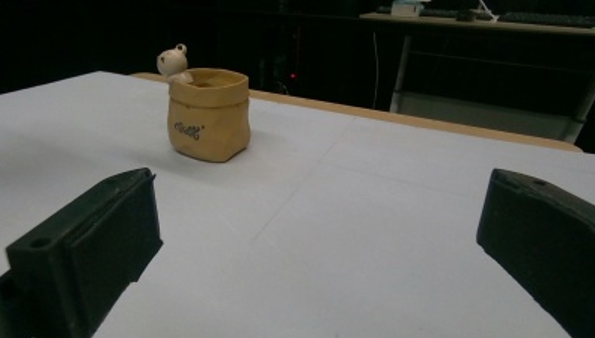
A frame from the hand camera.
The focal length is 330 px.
**Question:** Farther one, point (202, 136) or point (360, 267)?
**Answer:** point (202, 136)

**Question:** ok so point (160, 138) and point (77, 30), which one is further away from the camera in this shot
**Answer:** point (77, 30)

**Question:** Point (88, 130): more than 33 in from the lens or not?
**Answer:** no

**Question:** What's the depth of point (3, 118) in this frame? Answer in inches. Roughly is fine. Digits only.
**Answer:** 16

**Question:** Is point (411, 56) at less than 30 in from the camera?
**Answer:** no

